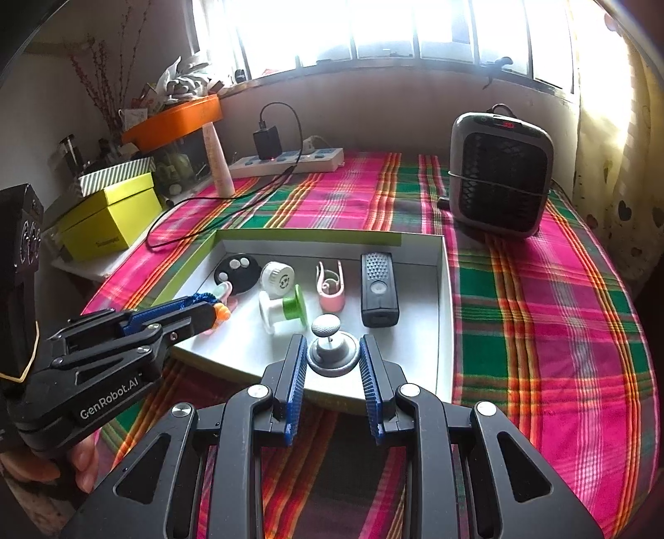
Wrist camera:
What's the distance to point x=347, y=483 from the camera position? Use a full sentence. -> From the look of it, point x=347, y=483 is 11.2 cm from the camera.
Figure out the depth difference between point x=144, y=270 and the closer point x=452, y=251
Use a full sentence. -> The front-to-back separation from point x=452, y=251 back to point x=144, y=270 is 6.4 cm.
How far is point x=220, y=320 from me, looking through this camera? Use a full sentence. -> The estimated depth of point x=220, y=320 from the camera is 16.2 cm.
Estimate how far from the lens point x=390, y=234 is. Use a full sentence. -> From where the picture was taken, point x=390, y=234 is about 21.5 cm away.
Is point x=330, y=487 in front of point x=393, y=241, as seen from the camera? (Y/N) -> Y
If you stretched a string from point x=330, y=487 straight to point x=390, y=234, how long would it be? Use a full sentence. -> Point x=390, y=234 lies at a distance from point x=330, y=487 of about 19.7 cm.
